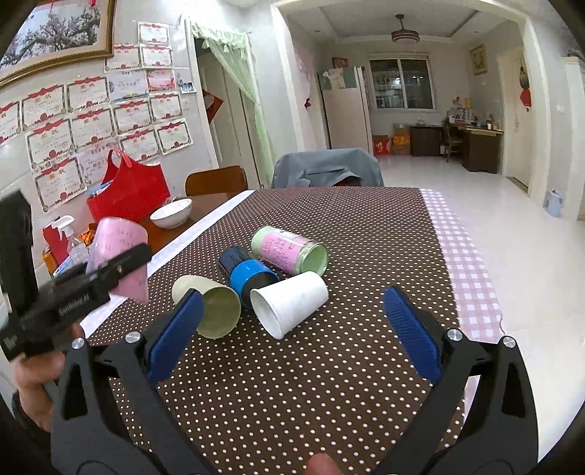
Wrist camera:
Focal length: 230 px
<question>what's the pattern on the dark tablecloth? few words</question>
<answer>small light polka dots</answer>
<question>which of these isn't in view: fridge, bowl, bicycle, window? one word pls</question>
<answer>Bicycle</answer>
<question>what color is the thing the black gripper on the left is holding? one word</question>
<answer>Pink</answer>
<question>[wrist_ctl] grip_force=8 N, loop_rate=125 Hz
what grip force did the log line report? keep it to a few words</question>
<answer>8 N</answer>
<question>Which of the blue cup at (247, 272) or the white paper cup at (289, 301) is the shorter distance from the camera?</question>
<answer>white paper cup</answer>
